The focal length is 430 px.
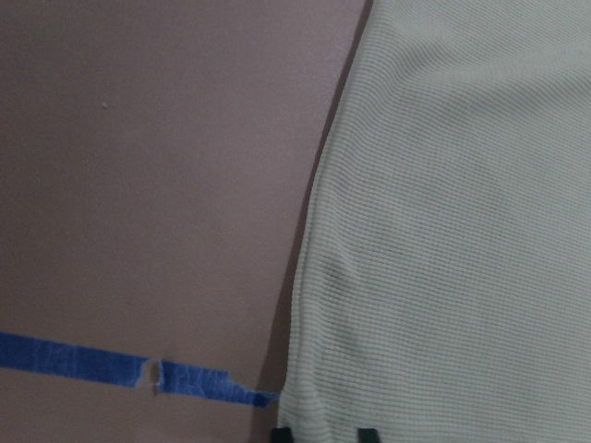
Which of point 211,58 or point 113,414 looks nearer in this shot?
point 113,414

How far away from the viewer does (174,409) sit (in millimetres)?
146

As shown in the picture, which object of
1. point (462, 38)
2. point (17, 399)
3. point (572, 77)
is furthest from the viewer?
point (572, 77)

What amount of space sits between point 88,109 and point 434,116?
0.14 meters

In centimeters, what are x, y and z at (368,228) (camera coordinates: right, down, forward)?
(3.0, 0.2, 17.7)

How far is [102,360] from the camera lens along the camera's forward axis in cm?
14.0

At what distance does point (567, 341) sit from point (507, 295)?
4.3 cm

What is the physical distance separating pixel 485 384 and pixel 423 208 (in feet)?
0.27

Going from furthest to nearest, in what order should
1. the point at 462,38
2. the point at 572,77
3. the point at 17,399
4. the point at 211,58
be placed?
the point at 572,77 → the point at 462,38 → the point at 211,58 → the point at 17,399

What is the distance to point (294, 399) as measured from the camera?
0.518 ft

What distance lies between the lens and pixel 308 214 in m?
0.17

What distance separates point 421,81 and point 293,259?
10.0cm

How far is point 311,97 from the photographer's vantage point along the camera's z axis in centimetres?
17.6

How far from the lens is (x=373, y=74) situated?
0.18 metres

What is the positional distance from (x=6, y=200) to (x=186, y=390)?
0.09m

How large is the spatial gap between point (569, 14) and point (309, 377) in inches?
9.33

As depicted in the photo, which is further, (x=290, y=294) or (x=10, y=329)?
(x=290, y=294)

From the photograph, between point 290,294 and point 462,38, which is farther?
point 462,38

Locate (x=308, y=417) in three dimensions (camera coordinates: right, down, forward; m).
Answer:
(0.005, 0.070, 0.156)

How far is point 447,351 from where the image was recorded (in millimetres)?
183

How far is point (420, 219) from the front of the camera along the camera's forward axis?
0.19 m

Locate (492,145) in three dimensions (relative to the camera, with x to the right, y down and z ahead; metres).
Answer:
(0.093, -0.037, 0.204)

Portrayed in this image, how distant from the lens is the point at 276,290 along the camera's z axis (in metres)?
0.16
